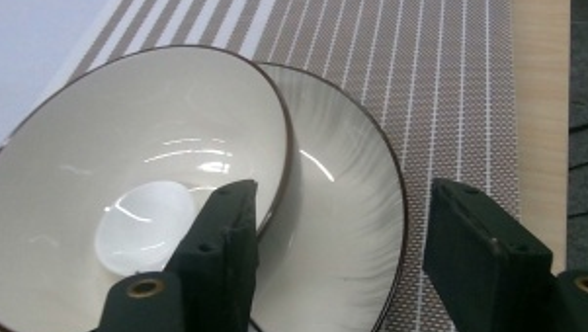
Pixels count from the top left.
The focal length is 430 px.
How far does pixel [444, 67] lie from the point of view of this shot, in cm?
Somewhere near 23.4 cm.
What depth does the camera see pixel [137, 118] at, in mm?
Roughly 182 mm from the viewpoint.
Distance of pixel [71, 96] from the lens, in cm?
17.2 cm.
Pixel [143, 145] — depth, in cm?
18.8 cm.
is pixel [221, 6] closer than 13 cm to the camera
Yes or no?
No.
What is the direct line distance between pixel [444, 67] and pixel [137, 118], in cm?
16.2 cm or so.
